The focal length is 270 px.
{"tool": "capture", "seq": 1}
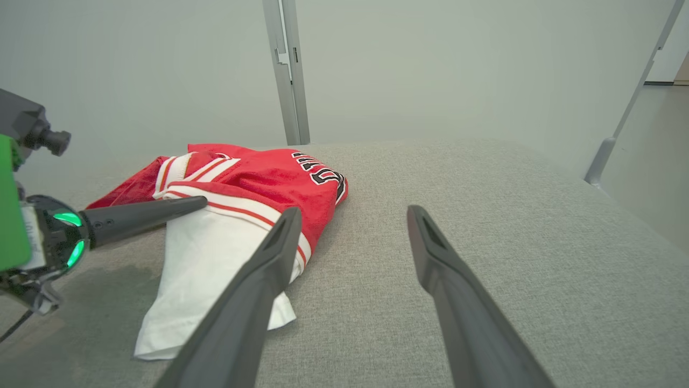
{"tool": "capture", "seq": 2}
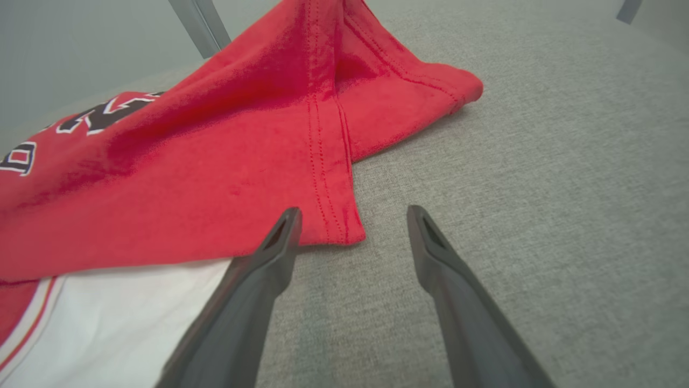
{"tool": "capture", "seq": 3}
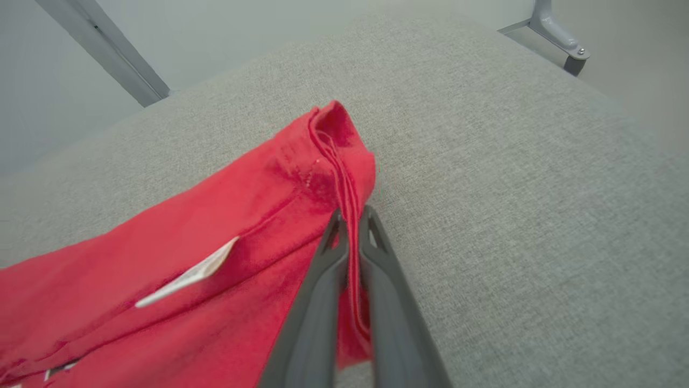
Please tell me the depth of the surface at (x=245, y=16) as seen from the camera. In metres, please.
0.52
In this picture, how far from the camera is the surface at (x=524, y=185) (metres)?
0.15
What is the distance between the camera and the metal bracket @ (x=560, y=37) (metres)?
0.67
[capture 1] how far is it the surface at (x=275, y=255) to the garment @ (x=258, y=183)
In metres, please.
0.19
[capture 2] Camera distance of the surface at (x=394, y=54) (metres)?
0.18
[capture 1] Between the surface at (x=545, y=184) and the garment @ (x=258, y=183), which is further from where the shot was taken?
surface at (x=545, y=184)
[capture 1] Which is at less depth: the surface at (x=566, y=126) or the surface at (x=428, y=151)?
surface at (x=428, y=151)
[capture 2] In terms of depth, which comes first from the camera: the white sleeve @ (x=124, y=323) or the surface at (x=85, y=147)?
white sleeve @ (x=124, y=323)
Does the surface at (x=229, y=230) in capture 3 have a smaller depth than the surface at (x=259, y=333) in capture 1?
No.
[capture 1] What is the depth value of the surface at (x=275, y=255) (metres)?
0.08
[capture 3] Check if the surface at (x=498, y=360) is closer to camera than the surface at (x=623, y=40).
Yes.
